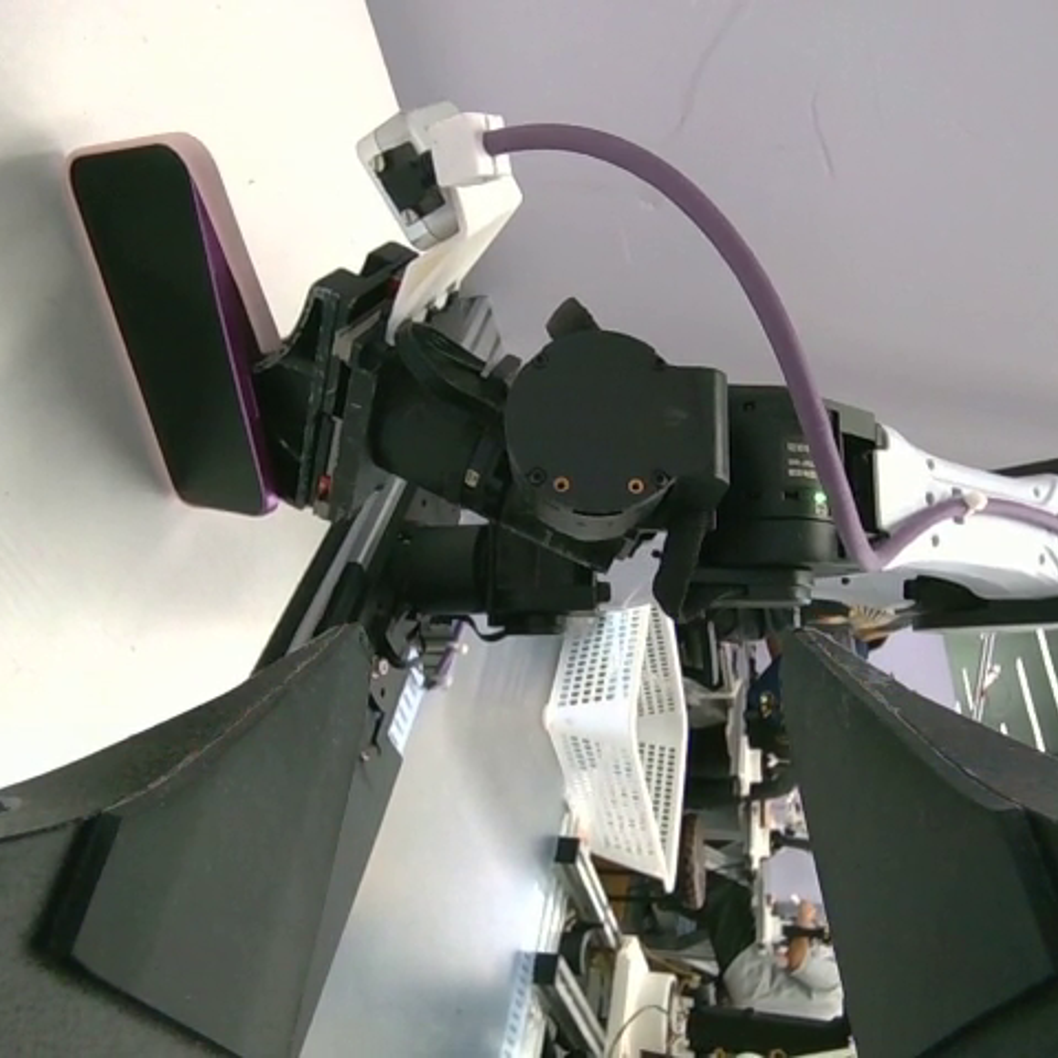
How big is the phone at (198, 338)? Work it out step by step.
True size ~ 14.5 cm
Edge pixels: (129, 143), (261, 513)
Size in pixels = sqrt((261 - 129)**2 + (513 - 143)**2) = 393 px
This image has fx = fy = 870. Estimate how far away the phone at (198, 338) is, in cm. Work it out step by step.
Distance from the camera = focal length * true size / size in pixels = 870 * 14.5 / 393 = 32.1 cm
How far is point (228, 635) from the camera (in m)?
0.424
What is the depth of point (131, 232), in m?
0.318
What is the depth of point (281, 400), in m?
0.340
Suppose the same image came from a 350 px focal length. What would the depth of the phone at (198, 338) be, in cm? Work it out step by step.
Distance from the camera = focal length * true size / size in pixels = 350 * 14.5 / 393 = 12.9 cm
